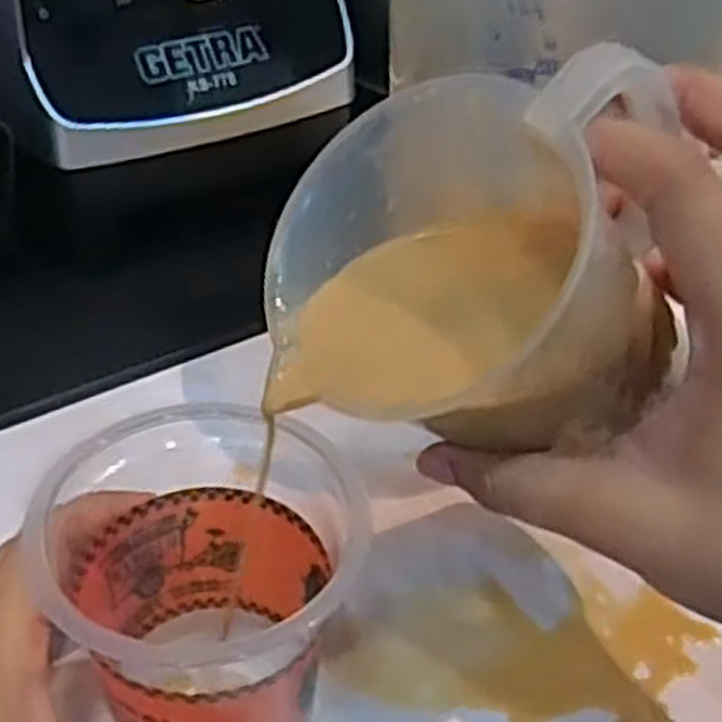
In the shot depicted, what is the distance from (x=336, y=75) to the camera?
529 millimetres

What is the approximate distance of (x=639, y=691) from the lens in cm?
34.9

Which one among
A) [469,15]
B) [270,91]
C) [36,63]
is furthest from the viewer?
[270,91]

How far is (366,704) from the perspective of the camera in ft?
1.12

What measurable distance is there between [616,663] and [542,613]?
3.1cm

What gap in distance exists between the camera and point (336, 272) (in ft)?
0.96

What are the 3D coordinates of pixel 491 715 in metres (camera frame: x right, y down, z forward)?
(0.044, 0.120, 0.340)

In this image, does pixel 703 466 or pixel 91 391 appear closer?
pixel 703 466

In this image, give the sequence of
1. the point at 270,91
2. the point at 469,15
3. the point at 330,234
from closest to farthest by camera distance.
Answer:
the point at 330,234 < the point at 469,15 < the point at 270,91

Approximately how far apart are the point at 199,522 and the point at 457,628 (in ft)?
0.36

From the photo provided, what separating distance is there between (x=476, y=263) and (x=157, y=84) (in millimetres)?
258

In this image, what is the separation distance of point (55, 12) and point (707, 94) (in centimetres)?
31.2

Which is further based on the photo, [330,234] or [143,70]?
[143,70]

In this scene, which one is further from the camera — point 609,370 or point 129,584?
point 129,584

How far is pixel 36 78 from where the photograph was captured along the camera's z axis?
0.46 m

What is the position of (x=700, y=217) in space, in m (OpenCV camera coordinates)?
(0.080, -0.034, 0.240)

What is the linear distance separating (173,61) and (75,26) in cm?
5.1

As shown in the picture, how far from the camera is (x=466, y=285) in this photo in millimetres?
288

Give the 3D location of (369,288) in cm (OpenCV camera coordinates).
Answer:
(0.2, -2.1, 28.8)

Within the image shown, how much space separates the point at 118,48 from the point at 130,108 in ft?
0.09

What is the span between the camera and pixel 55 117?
46.6 centimetres

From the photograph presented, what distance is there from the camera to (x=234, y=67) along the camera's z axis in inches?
19.92

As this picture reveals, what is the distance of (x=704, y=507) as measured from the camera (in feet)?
0.81
